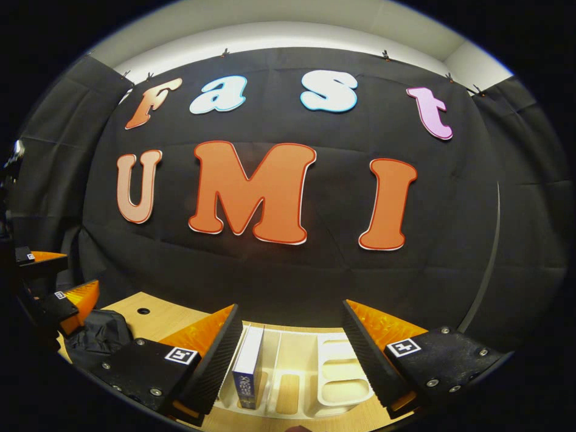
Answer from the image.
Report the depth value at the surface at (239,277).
58.6cm, roughly.
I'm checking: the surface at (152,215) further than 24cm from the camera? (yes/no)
Yes
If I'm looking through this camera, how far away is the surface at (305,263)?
I'd say 55.7cm.
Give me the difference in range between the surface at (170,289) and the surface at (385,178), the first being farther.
The gap is 12.1cm.
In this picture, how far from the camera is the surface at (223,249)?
The surface at (223,249) sits about 56.8cm away.
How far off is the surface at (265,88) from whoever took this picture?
53.1cm.
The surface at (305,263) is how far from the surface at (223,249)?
25.4cm or so.
